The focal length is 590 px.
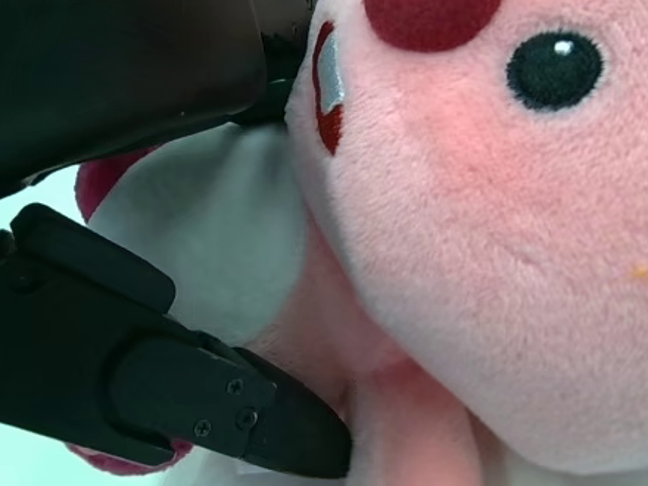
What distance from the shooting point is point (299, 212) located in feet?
0.371

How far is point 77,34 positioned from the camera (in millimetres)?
65

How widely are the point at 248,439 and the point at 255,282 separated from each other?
30 mm

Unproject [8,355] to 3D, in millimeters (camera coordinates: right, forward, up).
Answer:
(-43, 75, -15)

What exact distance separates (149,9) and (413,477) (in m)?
0.097

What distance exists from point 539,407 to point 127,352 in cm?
6.2

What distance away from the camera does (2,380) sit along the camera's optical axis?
2.97 inches

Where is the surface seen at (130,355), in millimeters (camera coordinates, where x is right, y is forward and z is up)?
(-29, 84, -17)

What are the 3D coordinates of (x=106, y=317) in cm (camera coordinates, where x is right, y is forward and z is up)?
(-3.1, 8.2, -1.1)

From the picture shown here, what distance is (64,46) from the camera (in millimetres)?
64

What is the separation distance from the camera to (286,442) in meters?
0.104

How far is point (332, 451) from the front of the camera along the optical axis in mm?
113

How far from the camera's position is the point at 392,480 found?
11.6 centimetres

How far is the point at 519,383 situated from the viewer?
8.8cm

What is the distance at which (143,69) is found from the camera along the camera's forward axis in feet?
0.237

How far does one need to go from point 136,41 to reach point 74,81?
0.033ft

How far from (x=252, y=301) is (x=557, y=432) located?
2.25 inches
